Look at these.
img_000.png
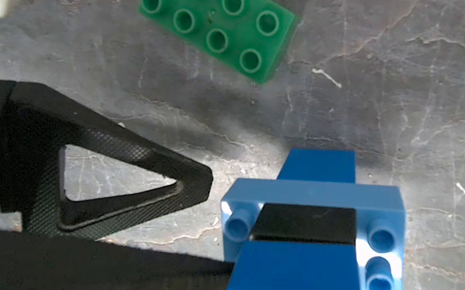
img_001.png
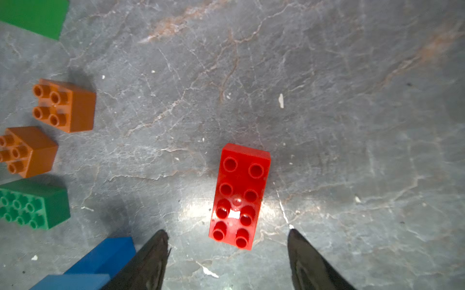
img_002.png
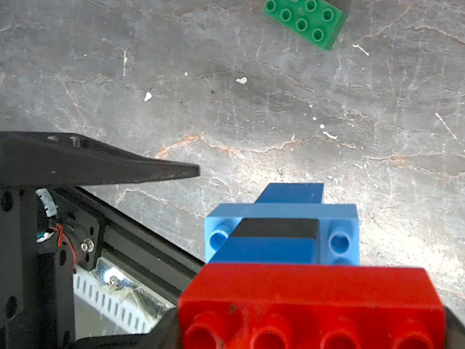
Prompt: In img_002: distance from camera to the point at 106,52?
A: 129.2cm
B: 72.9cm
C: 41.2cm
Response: C

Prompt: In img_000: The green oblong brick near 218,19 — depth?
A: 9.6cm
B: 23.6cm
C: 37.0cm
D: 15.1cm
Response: D

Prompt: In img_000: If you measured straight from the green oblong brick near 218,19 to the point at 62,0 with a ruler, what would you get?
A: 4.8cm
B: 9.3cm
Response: B

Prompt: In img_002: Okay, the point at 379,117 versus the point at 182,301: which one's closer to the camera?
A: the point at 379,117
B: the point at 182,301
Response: B

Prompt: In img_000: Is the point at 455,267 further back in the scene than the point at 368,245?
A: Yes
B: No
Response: A

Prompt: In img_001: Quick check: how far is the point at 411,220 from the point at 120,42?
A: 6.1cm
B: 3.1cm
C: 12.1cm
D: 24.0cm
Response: D

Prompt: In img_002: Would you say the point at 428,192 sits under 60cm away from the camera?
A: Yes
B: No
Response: A

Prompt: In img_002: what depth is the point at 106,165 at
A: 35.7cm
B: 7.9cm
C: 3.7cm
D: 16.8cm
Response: D

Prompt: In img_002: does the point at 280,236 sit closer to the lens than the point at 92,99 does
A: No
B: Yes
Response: B

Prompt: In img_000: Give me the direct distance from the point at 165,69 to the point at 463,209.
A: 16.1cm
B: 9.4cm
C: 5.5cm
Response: A

